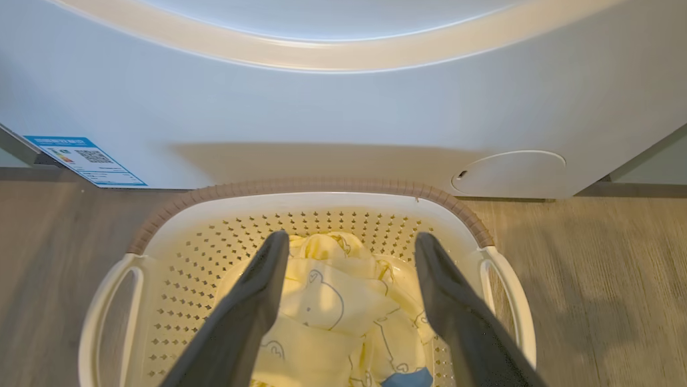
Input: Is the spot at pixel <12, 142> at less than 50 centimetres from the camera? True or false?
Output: True
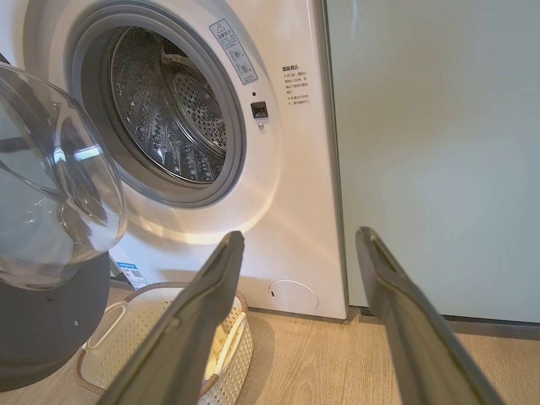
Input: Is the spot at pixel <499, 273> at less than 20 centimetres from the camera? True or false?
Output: False
